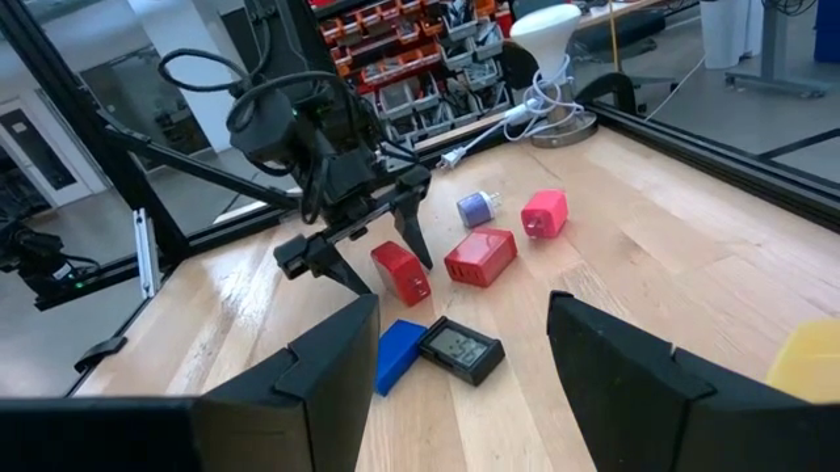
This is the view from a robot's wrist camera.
**Question:** distance from fingertips to the dark blue block seen at <398, 341>? In m, please. Leave out the unit.
**Answer:** 0.241

